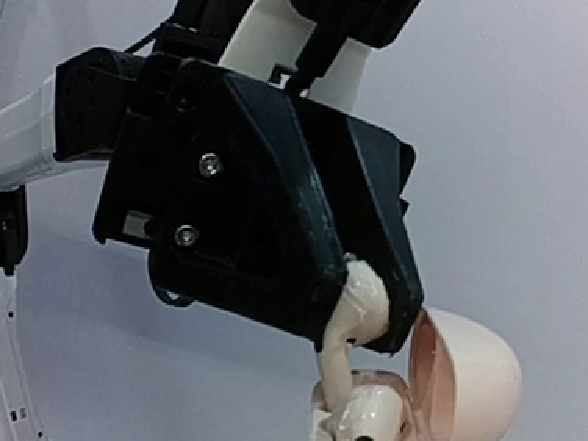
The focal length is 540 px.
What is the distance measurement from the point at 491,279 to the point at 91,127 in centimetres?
46.1

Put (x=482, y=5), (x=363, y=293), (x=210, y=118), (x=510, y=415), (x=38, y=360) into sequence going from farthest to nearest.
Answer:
(x=38, y=360)
(x=482, y=5)
(x=210, y=118)
(x=363, y=293)
(x=510, y=415)

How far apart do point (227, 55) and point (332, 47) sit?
0.120ft

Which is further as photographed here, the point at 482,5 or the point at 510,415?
the point at 482,5

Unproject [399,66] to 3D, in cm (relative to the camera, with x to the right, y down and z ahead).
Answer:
(10.8, -16.3, 53.8)

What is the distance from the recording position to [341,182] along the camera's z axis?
0.478 ft

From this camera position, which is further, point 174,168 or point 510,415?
point 174,168

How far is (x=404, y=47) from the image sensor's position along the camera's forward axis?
0.534 meters

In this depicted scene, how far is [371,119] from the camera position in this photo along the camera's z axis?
551 mm

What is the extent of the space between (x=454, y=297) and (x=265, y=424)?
10.88 inches

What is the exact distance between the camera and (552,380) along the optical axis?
1.910ft

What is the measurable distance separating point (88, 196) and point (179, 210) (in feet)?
1.618

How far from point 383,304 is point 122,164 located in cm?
10.0

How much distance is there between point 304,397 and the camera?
24.11 inches

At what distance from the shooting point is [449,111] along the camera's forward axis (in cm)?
54.2

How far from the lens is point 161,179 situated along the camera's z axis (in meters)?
0.165

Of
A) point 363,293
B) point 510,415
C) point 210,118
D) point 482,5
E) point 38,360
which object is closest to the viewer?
point 510,415

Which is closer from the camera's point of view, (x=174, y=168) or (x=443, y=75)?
(x=174, y=168)

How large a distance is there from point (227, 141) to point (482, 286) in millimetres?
497

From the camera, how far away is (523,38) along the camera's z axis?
521 mm

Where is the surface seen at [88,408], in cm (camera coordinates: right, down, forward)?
(-27.7, 24.3, 64.3)

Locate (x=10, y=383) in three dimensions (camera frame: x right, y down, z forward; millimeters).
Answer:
(-247, 135, 402)

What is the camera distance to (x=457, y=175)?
552 mm
